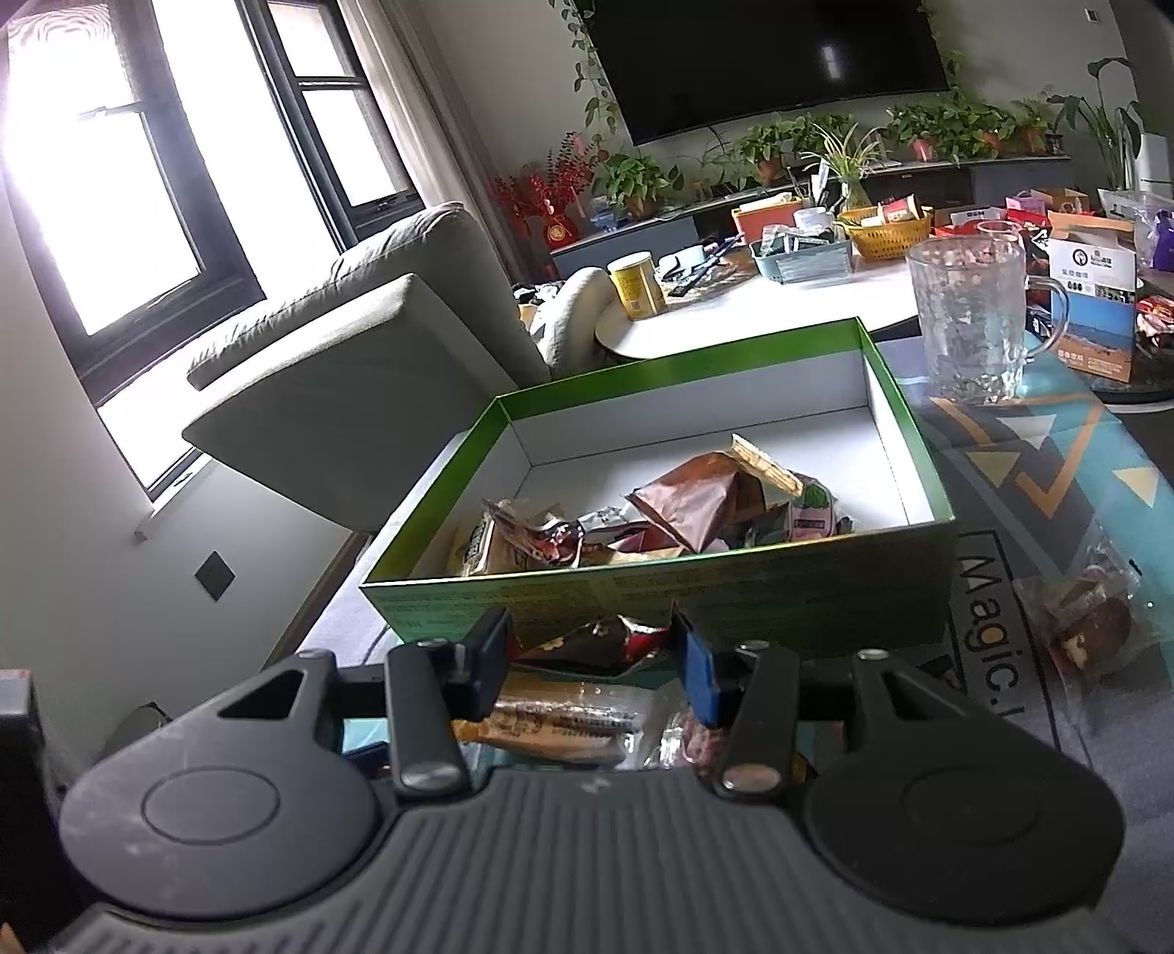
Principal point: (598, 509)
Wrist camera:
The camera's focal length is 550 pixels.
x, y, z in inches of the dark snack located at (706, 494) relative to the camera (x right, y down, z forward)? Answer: (2.0, 0.1, 9.3)
